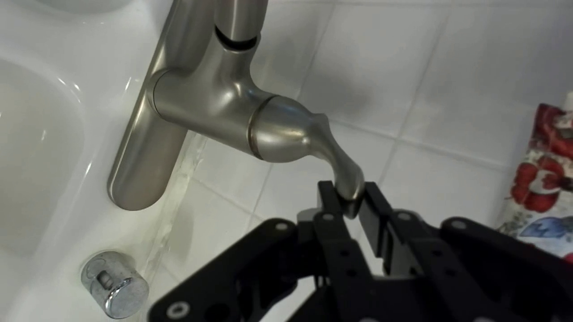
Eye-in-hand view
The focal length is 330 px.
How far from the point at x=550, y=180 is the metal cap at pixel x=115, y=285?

33 cm

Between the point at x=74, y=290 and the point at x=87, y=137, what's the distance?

16 cm

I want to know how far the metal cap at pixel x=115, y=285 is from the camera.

30 cm

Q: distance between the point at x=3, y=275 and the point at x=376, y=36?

39 cm

